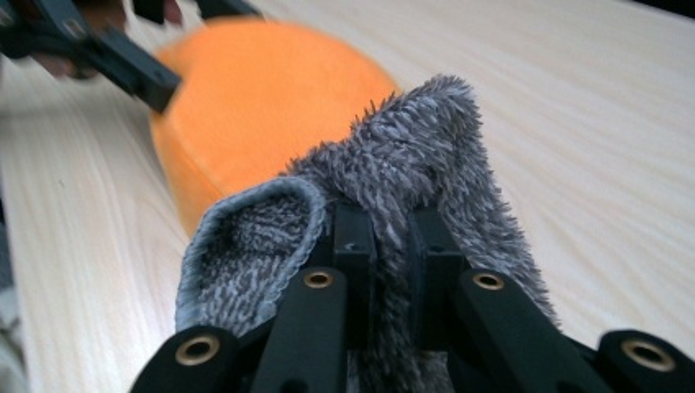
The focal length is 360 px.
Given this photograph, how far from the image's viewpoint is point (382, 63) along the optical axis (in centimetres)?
32.3

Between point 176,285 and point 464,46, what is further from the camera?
point 464,46

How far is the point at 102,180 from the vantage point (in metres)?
0.23

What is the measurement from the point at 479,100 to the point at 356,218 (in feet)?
0.77

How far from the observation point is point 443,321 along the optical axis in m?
0.07

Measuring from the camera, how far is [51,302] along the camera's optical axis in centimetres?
17.8

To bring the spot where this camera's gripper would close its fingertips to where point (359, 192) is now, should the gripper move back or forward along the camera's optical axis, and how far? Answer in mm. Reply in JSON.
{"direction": "back", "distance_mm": 21}

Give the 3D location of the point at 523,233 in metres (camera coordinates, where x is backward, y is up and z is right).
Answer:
(-0.200, -0.021, 0.099)

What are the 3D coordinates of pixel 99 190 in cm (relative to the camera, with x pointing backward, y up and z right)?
(-22.7, 0.4, -15.9)

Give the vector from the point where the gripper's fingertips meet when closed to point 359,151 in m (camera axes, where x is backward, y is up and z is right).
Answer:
(0.019, 0.018, -0.005)

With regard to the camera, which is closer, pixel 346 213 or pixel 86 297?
pixel 346 213

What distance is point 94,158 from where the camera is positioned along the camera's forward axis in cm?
24.7

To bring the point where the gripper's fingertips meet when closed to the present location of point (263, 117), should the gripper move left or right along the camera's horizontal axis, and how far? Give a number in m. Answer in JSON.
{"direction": "left", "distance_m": 0.041}

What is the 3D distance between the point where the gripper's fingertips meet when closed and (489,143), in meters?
0.17

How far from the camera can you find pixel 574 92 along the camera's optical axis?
0.29 m

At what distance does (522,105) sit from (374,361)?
0.851 ft

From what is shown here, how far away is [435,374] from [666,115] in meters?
0.30

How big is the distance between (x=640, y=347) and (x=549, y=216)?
170 millimetres

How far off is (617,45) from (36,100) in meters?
0.52

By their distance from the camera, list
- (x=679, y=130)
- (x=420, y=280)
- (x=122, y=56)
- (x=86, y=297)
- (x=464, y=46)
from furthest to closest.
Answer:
(x=464, y=46) > (x=679, y=130) > (x=86, y=297) > (x=122, y=56) > (x=420, y=280)

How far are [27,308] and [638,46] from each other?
503 millimetres

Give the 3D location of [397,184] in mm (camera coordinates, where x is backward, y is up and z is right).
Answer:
(-90, 3, 13)

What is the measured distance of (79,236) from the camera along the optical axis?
204 mm

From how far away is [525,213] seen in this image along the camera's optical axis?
0.21m

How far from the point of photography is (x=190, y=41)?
0.17 metres

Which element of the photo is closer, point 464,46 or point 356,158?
point 356,158

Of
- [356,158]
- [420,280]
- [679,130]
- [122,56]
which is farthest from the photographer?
[679,130]
